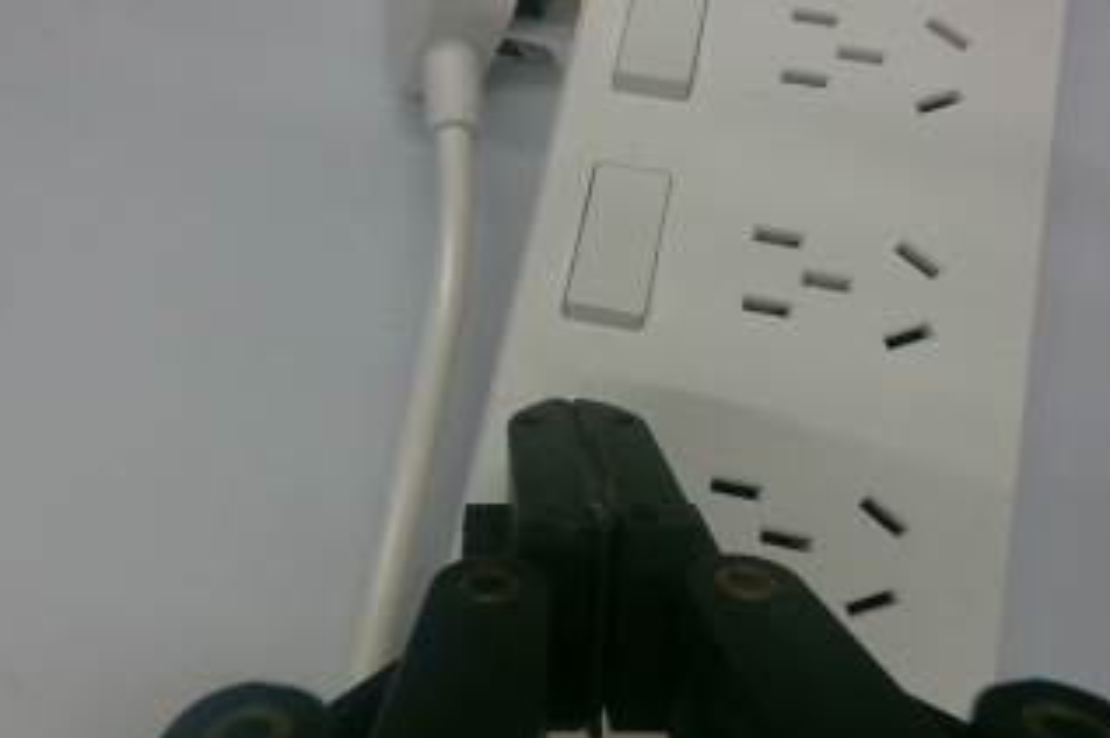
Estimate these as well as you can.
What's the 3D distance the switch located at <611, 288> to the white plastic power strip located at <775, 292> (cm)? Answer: About 2.7 centimeters.
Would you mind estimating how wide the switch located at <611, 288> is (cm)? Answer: About 1.3 centimeters.
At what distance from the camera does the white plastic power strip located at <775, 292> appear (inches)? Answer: About 5.0 inches.
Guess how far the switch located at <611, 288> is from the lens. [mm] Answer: About 128 millimeters.
